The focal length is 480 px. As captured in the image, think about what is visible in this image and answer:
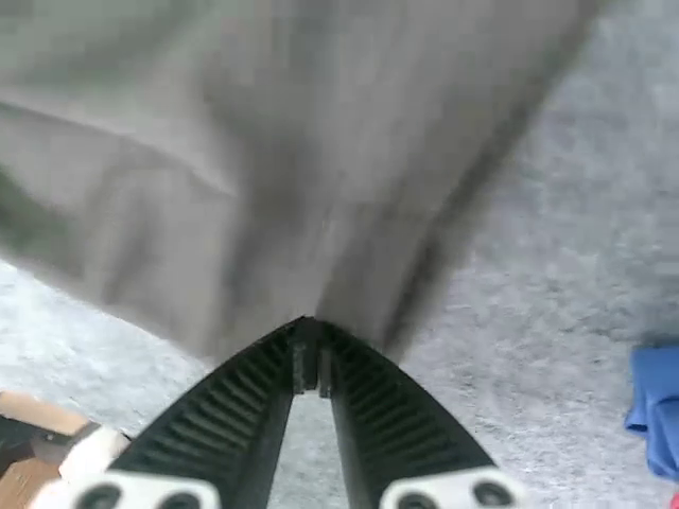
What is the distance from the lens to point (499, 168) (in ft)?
0.372

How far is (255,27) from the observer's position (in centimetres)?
10.2

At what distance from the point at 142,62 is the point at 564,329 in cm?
13.3

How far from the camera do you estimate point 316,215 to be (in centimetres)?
12.8

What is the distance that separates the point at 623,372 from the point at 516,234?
62 millimetres

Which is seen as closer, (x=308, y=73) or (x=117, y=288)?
(x=308, y=73)

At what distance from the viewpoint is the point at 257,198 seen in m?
0.129

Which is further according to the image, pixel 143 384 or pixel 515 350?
pixel 143 384

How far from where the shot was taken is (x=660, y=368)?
0.424 feet

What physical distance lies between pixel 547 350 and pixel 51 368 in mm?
199

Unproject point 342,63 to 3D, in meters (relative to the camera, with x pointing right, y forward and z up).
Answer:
(-0.002, 0.104, 0.042)

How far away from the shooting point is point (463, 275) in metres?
0.135

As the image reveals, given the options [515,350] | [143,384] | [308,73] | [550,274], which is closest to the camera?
[308,73]

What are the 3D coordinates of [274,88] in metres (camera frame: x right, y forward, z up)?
(-0.017, 0.111, 0.038)

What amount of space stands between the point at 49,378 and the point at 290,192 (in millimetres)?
161

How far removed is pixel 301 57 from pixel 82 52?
2.11 inches

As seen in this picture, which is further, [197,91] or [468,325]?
[468,325]

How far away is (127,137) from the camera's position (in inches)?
4.93

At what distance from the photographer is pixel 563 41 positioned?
0.311 feet

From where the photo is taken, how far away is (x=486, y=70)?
101 mm

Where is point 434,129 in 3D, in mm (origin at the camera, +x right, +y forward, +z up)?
(19, 109, 28)

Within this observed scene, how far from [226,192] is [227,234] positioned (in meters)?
0.013

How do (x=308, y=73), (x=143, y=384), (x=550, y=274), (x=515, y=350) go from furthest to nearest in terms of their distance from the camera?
(x=143, y=384) > (x=515, y=350) > (x=550, y=274) > (x=308, y=73)
